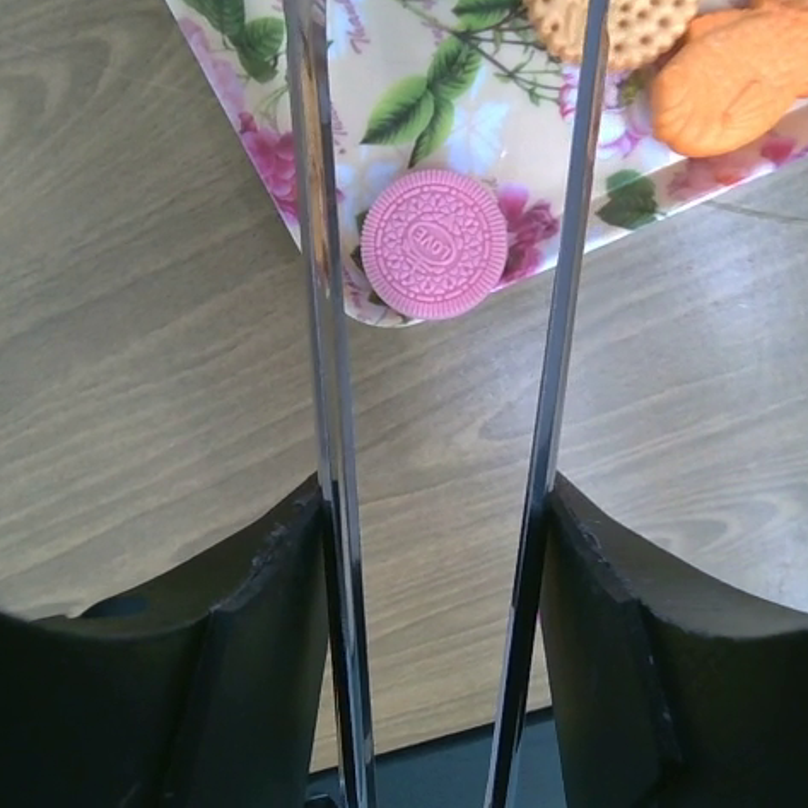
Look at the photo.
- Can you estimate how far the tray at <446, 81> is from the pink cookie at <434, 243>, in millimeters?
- Estimated: 47 mm.
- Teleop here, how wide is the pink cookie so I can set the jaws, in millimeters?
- The pink cookie: about 43 mm.
